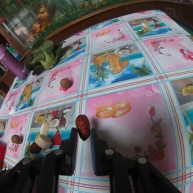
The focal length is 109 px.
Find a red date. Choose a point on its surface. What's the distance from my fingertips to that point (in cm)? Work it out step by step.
Where the fingertips would meet: at (84, 132), depth ~ 12.9 cm
Red date: at (82, 127), depth ~ 11.6 cm
Ahead = object depth - fingertip depth = 11.6 - 12.9 = -1.3 cm
Right of the fingertips ~ -0.2 cm
Down from the fingertips ~ -1.0 cm
Straight-line distance = sqrt(ahead**2 + right**2 + down**2) = sqrt((-1.3)**2 + (-0.2)**2 + (-1.0)**2) = 1.7 cm
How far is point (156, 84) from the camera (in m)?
0.140
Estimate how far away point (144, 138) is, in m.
0.112
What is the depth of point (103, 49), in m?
0.262
